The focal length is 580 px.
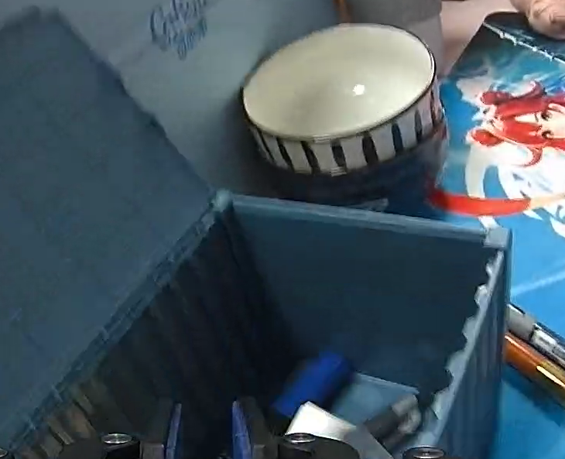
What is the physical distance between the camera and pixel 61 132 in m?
0.178

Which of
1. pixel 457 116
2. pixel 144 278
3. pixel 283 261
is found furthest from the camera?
pixel 457 116

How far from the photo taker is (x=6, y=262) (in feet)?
0.513

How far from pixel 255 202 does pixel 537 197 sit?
19.0 cm

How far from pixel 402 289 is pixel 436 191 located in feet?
0.516

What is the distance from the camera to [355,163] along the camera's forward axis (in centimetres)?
28.3

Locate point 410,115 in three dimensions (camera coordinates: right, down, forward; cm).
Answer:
(6.4, -5.6, 27.8)

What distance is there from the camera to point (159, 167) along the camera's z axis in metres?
0.201

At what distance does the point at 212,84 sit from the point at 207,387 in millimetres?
163

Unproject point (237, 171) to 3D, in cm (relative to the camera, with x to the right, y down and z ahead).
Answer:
(-2.5, -3.3, 32.5)

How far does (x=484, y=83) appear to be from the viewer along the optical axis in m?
0.432

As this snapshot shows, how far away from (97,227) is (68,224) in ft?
0.034

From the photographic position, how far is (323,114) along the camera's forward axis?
0.290 meters

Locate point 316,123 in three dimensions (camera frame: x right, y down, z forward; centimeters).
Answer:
(1.8, -5.3, 28.6)

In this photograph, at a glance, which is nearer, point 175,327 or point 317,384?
point 175,327

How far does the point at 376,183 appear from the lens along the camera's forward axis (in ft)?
0.948

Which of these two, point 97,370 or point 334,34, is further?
point 334,34

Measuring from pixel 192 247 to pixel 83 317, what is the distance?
0.156 ft

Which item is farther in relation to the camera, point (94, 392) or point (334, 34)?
point (334, 34)

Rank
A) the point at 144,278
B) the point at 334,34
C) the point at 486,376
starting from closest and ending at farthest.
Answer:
the point at 486,376
the point at 144,278
the point at 334,34

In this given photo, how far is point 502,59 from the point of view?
46.0 cm

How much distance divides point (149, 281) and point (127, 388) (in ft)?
0.119

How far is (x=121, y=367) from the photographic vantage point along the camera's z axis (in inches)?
6.97
